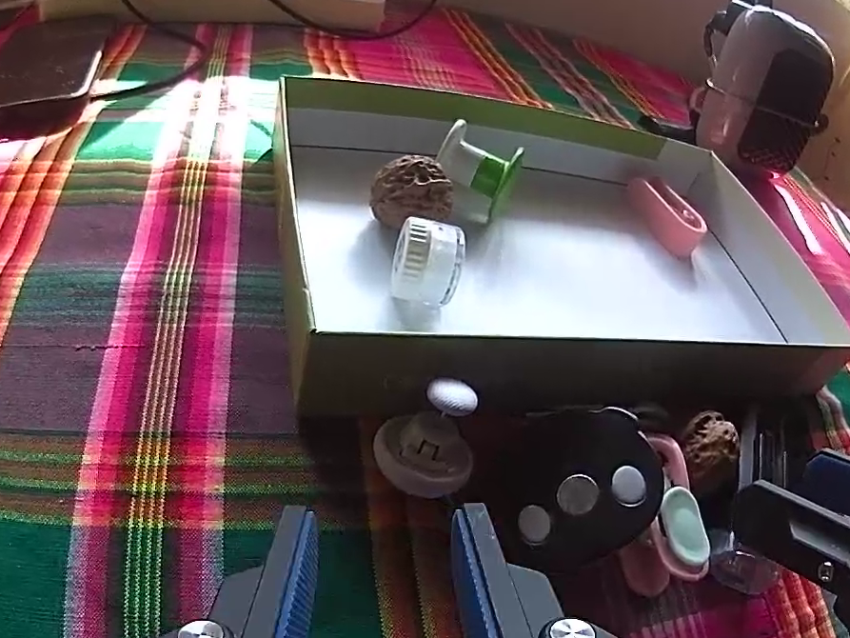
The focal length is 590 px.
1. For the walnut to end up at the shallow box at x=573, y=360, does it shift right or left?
Right
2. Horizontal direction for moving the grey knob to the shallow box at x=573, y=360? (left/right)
Right
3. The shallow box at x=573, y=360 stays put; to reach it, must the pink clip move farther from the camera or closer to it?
Closer
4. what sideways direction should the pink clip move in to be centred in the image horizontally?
Left
